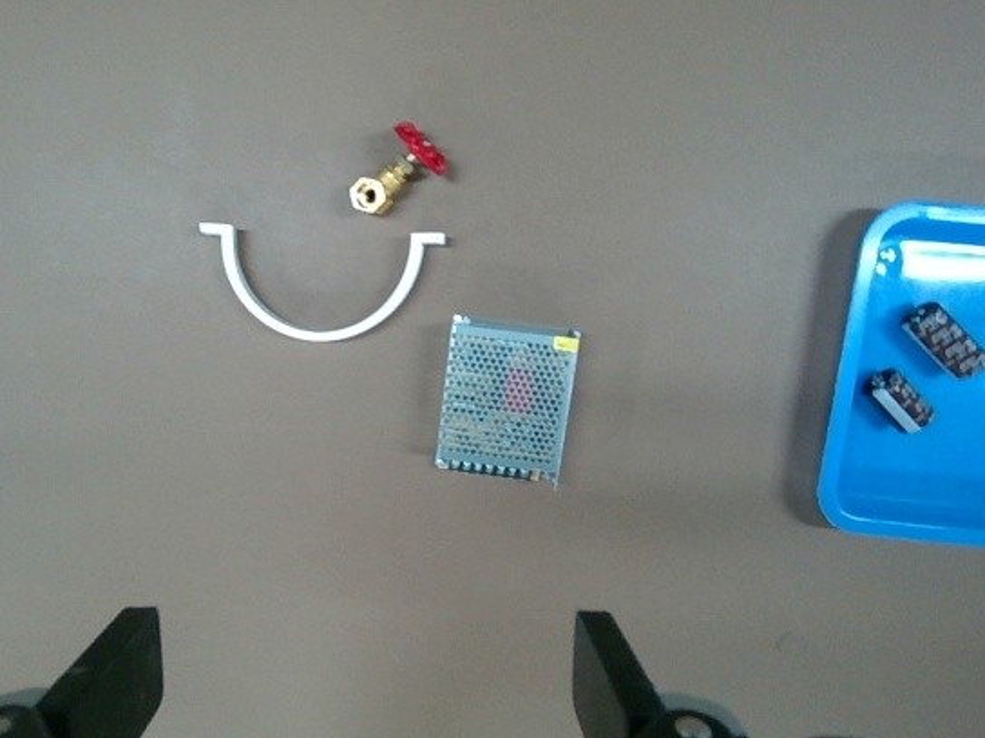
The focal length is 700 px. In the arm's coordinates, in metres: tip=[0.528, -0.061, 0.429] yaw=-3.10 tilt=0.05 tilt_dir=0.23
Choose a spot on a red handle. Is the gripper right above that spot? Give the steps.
Red handle: at (431, 158)
Spot straight below the gripper: (426, 406)
Gap right in the picture: about 0.008 m
Gap up in the picture: about 0.197 m
Picture right, in the arm's axes = (cos(yaw), sin(yaw)) = (cos(-3.10), sin(-3.10)) = (-0.999, -0.042)
Picture up, in the arm's axes = (-sin(yaw), cos(yaw)) = (0.042, -0.999)
Move = gap right * picture right + gap up * picture up = 0.008 * (-0.999, -0.042) + 0.197 * (0.042, -0.999) = (0.000, -0.197) m
Target = tip + move = (0.528, -0.061) + (0.000, -0.197) = (0.528, -0.258) m
Length of the move = sqrt(0.000^2 + (-0.197)^2) = 0.197 m
Lined up (within 0.02 m)? 0.197 >= 0.02, so no
